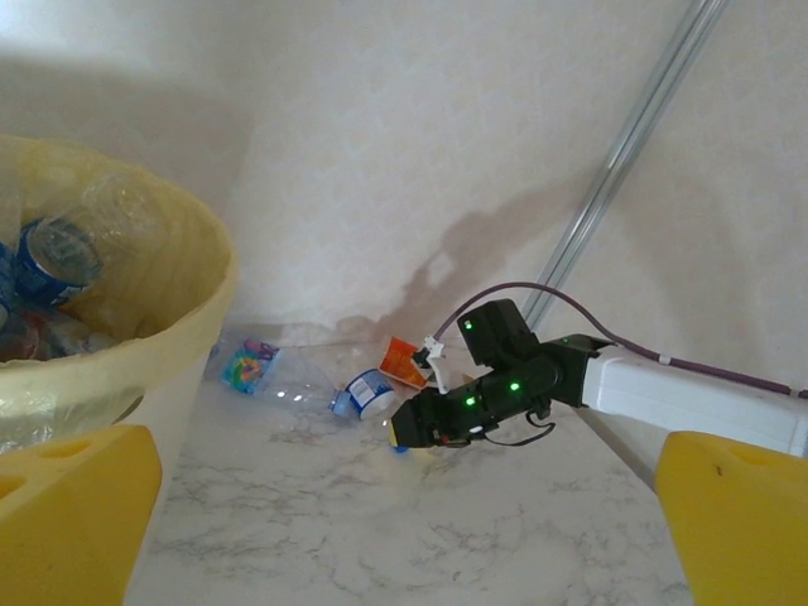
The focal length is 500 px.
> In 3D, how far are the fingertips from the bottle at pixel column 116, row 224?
15.1 inches
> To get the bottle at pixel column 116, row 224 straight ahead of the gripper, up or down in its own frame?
down
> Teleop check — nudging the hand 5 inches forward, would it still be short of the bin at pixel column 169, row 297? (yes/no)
yes
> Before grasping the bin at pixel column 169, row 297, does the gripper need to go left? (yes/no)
yes
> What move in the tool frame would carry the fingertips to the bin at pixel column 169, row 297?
left 7.5 inches; down 4.6 inches; forward 10.6 inches
